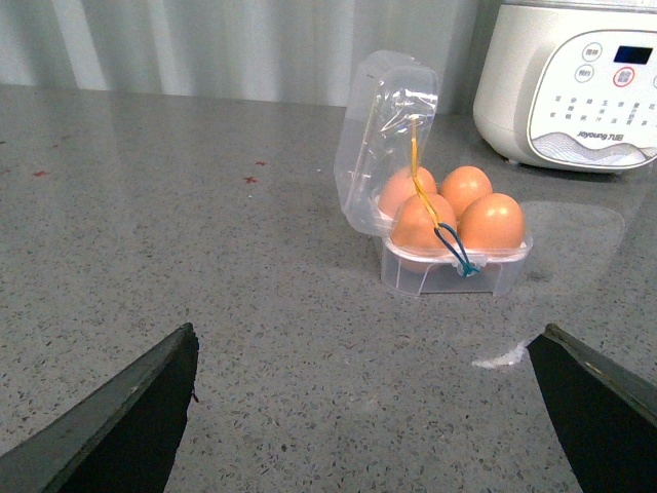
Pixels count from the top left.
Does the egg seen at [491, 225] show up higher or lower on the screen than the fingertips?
higher
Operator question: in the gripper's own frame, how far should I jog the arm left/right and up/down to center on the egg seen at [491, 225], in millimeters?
right 93 millimetres and down 43 millimetres
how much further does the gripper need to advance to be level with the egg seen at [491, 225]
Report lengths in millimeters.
152 millimetres
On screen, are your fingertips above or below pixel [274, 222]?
below
